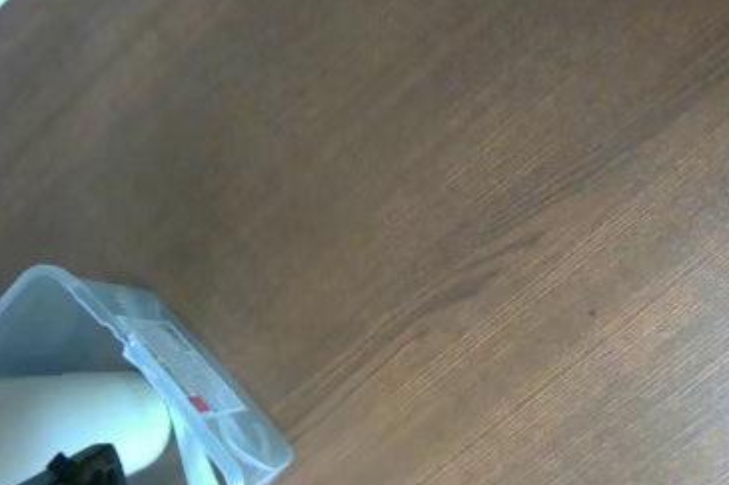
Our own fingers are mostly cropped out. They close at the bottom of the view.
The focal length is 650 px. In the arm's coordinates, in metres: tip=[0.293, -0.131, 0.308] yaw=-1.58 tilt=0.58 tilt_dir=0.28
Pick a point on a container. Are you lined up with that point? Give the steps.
Container: at (70, 324)
Spot straight below the gripper: (536, 361)
Gap right in the picture ≈ -0.299 m
Gap up in the picture ≈ 0.020 m
Picture right, in the arm's axes = (cos(yaw), sin(yaw)) = (cos(-1.58), sin(-1.58)) = (-0.009, -1.000)
Picture up, in the arm's axes = (-sin(yaw), cos(yaw)) = (1.000, -0.009)
Move = gap right × picture right + gap up × picture up = -0.299 × (-0.009, -1.000) + 0.020 × (1.000, -0.009) = (0.023, 0.299) m
Target = tip + move = (0.293, -0.131) + (0.023, 0.299) = (0.316, 0.168) m
Length of the move = √(0.023² + 0.299²) = 0.300 m
Lined up (within 0.02 m)? 0.300 ≥ 0.02, so no
